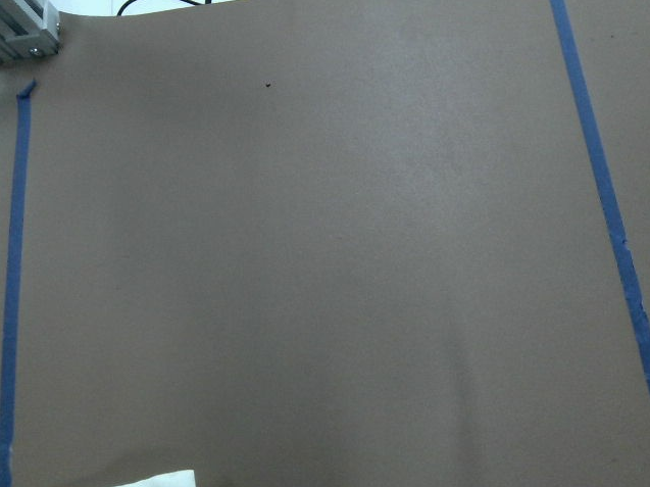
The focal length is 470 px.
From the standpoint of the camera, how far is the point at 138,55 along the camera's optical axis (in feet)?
1.18

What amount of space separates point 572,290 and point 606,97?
0.454 ft

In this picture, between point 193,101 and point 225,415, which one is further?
point 193,101

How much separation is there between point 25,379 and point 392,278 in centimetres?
24.5

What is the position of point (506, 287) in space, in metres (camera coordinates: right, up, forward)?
(0.114, -0.027, 0.295)

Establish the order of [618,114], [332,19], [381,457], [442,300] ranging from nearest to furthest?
[381,457], [442,300], [618,114], [332,19]

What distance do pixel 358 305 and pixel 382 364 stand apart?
3.9 cm

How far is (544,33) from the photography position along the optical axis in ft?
1.11

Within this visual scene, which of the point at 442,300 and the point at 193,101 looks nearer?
the point at 442,300

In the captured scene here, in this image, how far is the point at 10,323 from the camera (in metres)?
0.31

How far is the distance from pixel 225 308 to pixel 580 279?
225 mm

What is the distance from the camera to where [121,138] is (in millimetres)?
343

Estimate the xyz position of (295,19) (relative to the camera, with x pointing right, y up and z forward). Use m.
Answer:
(-0.022, 0.169, 0.357)

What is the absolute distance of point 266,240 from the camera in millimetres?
315

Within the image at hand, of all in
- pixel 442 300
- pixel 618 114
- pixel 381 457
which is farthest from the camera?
pixel 618 114

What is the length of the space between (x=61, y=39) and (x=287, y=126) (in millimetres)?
193

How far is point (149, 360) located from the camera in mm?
301

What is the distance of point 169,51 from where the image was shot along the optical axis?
358 mm

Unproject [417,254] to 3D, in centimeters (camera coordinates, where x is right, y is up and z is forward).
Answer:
(6.0, -0.7, 30.5)

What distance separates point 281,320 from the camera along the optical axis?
301mm

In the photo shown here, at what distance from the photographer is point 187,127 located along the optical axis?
0.34m

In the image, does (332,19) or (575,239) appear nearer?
(575,239)

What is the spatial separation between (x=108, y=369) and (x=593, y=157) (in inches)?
13.57
